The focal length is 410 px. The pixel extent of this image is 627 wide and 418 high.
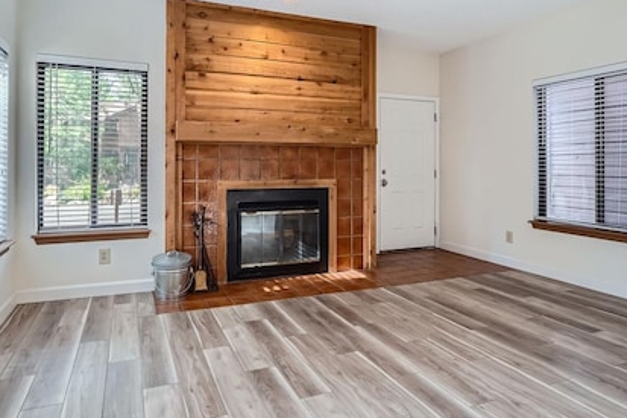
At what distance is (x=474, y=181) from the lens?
512 cm

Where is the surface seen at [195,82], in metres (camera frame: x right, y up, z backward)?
(-1.10, 1.17, -3.66)

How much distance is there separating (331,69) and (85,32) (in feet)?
7.69

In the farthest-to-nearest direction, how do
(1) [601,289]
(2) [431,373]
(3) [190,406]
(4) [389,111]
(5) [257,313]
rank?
(4) [389,111] → (1) [601,289] → (5) [257,313] → (2) [431,373] → (3) [190,406]

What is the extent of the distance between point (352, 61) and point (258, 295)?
2.60 meters

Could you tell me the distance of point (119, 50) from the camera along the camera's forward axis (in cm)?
337

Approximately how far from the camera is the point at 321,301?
3542 millimetres

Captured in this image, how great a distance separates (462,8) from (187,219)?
128 inches

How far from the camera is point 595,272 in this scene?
393 centimetres

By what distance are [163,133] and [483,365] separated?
2.98m

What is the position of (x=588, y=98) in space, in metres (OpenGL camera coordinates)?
(2.53, 1.05, -3.90)

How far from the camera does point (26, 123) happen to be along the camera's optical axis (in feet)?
10.4

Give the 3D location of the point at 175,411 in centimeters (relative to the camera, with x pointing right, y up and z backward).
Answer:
(-64, -92, -199)

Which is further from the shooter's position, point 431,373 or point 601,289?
point 601,289

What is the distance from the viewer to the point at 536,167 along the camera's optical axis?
4.38 m

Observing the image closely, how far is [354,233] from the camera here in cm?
463

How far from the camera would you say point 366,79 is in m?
4.43

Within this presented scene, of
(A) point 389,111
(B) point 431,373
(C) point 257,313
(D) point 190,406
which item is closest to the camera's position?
(D) point 190,406

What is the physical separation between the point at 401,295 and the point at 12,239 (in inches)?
126

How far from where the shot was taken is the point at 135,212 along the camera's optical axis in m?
3.61

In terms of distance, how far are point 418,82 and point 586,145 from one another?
212 cm

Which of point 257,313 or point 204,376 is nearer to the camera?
point 204,376

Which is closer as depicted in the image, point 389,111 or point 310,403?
point 310,403
